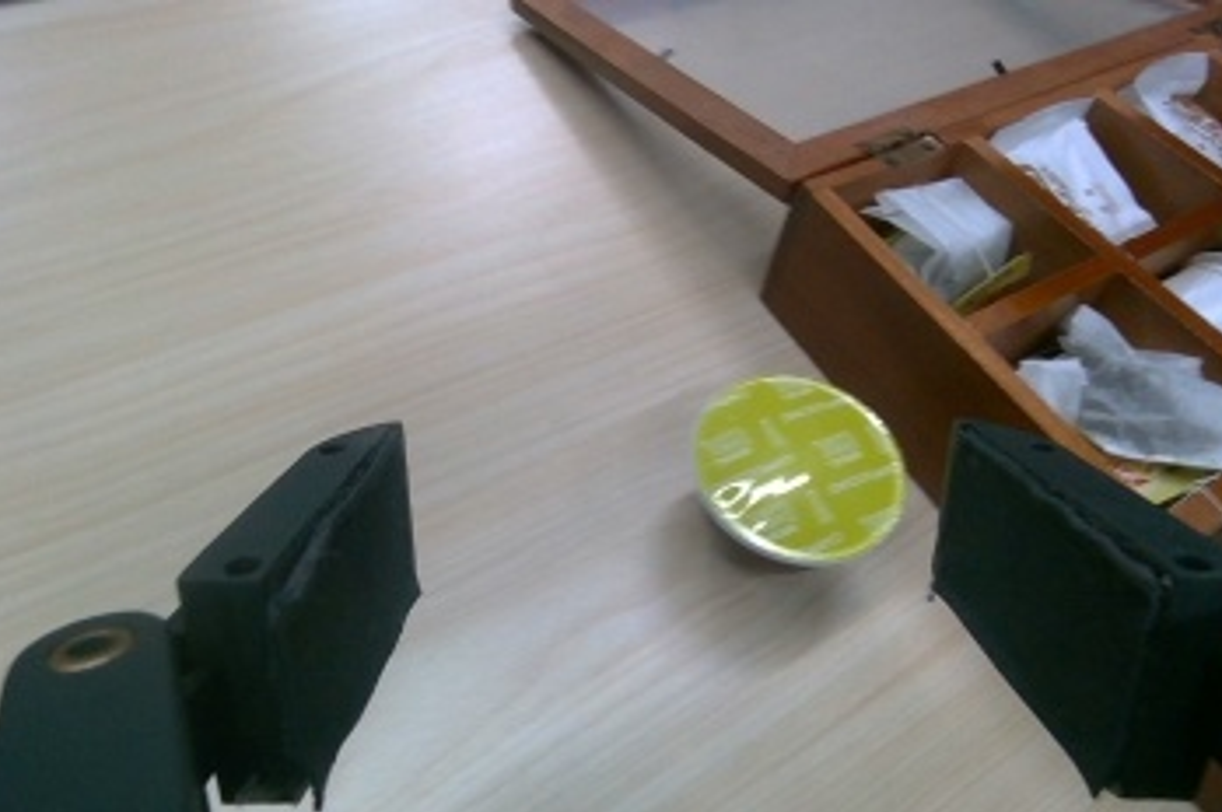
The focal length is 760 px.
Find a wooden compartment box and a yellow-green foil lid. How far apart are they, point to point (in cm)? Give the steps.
Wooden compartment box: at (838, 278), depth ≈ 22.4 cm
Yellow-green foil lid: at (800, 470), depth ≈ 19.1 cm
Gap in the image plane ≈ 5.8 cm
Depth gap = 22.4 - 19.1 = 3.3 cm
Total distance = √(gap in the image plane² + depth gap²) = √(5.8² + 3.3²) = 6.7 cm
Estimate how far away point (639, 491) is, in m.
0.22
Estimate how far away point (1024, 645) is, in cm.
8.0
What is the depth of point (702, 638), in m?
0.20
